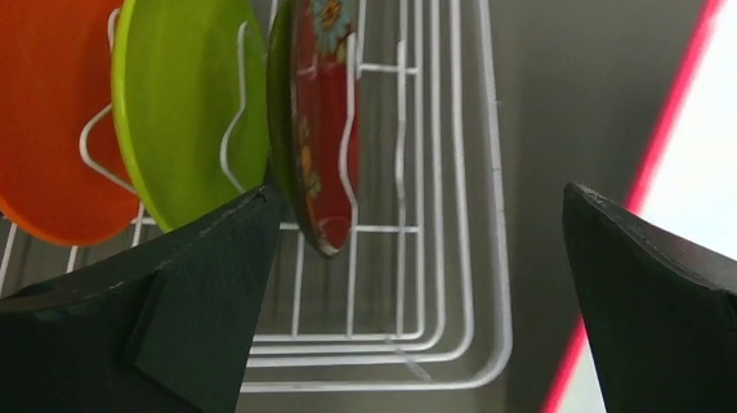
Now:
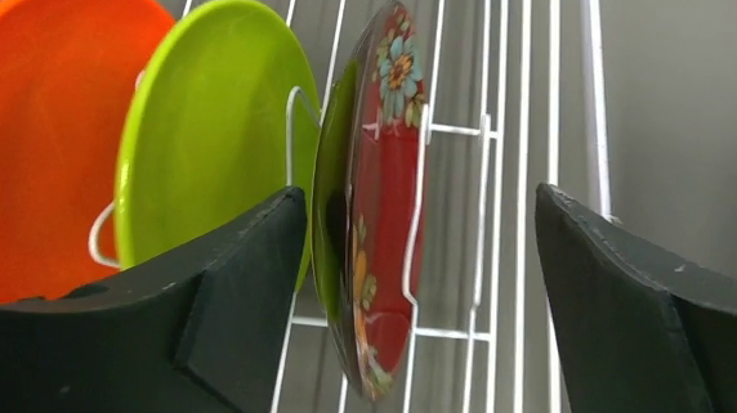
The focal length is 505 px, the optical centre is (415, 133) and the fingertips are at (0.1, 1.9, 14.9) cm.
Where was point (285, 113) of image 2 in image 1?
[237, 43]
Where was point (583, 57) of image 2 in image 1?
[475, 9]
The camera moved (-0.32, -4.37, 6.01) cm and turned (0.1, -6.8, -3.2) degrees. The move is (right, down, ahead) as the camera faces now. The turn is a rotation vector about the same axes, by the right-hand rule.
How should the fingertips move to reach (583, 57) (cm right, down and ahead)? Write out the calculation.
In image 1: (475, 9)
Lens distortion: small
Without the rotation = (475, 9) rotated by (-0.1, 6.8, 3.2) degrees = (544, 12)
Parallax in y = 12 - 57 = -45 px
Pixels from centre = 12 - 133 = -121 px
Depth = (focal length * move down - pixels from centre * move ahead) / parallax = (505 * (-4.37) - (-121) * 6.01) / (-45) = (-2206.85 - (-727.21)) / (-45) = -1479.64 / (-45) = 32.9 cm
Right of the camera = (x - centre x) * depth / focal length = (583 - 415) * 32.9 / 505 = 10.9 cm
Down from the camera = (y - centre y) * depth / focal length = (57 - 133) * 32.9 / 505 = -5.0 cm
From the fingertips = (right, down, depth) - fingertips = (10.9, -5.0, 32.9) - (0.1, 1.9, 14.9) = (10.8, -6.9, 18.0) cm
Would closing now pinch that exact spot? no
